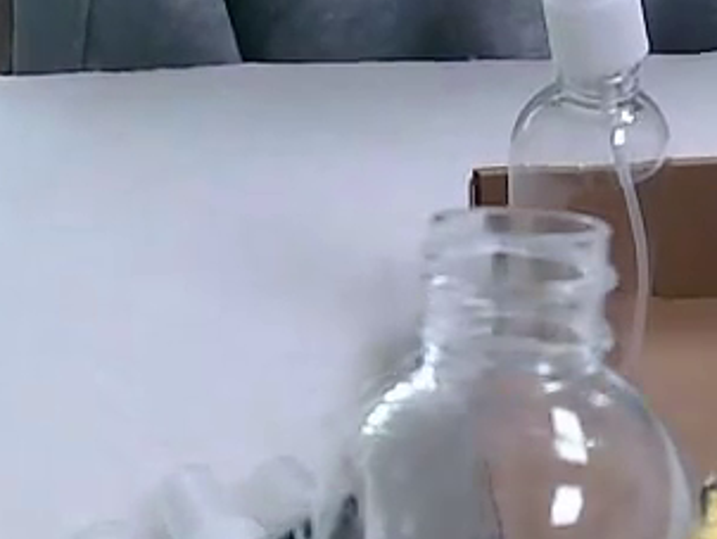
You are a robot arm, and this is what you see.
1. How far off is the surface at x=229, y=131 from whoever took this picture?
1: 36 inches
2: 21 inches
2
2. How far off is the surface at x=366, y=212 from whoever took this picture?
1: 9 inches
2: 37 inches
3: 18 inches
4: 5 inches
3
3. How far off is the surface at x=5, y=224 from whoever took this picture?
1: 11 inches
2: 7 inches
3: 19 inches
3
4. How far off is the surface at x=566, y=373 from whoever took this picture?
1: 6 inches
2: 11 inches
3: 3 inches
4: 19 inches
1
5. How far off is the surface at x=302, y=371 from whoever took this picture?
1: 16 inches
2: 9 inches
1
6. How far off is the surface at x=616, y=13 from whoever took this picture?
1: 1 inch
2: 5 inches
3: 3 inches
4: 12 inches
4
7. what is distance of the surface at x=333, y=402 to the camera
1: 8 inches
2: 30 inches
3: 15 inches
3
